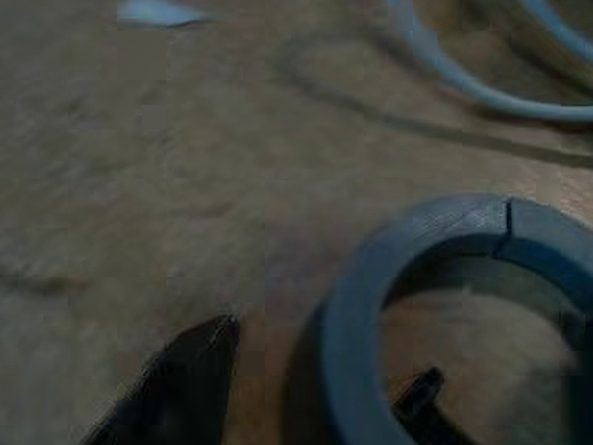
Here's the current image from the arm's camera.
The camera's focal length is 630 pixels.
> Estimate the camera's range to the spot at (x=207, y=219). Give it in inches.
around 5.0 inches
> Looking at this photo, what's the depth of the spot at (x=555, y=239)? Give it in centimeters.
around 10.9 centimeters
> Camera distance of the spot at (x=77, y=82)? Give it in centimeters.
around 14.7 centimeters
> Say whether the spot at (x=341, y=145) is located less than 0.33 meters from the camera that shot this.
yes
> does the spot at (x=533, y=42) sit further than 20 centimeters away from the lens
no
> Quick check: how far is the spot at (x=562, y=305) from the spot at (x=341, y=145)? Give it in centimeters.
around 5.9 centimeters
